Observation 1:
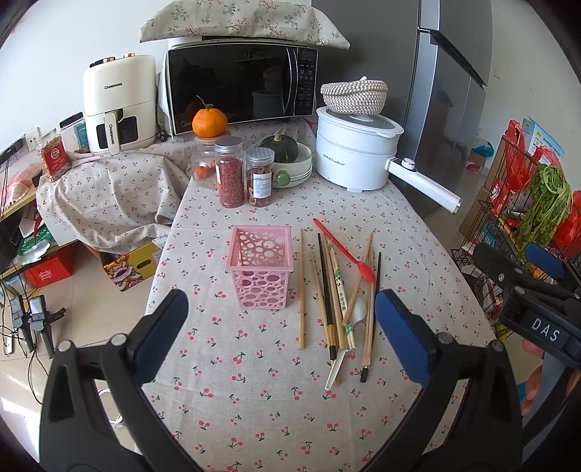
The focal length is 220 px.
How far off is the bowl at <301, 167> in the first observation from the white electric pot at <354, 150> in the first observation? Approximately 132 mm
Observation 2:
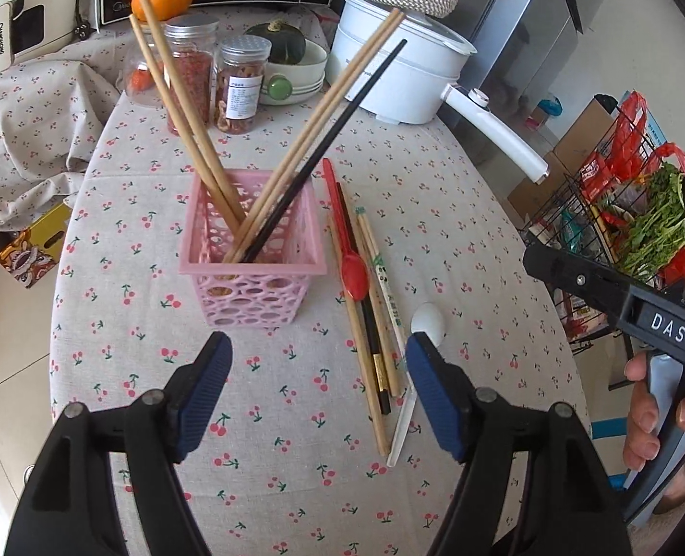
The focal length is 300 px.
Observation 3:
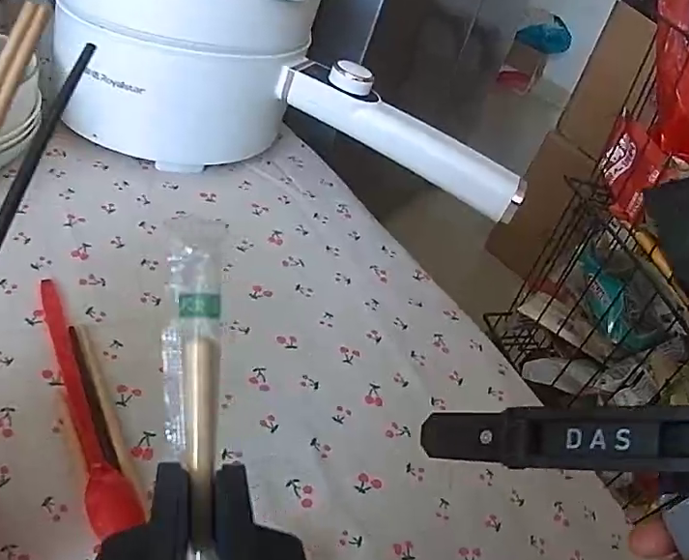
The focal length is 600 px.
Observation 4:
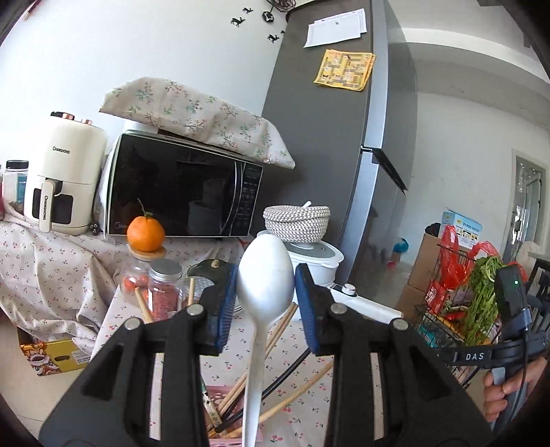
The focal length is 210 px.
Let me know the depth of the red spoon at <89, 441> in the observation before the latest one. Approximately 266 mm
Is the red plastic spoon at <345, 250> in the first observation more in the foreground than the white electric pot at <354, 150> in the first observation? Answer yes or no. Yes
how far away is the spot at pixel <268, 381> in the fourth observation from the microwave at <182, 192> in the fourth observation Approximately 474 mm
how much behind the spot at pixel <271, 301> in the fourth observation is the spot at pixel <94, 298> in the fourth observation Approximately 270 mm
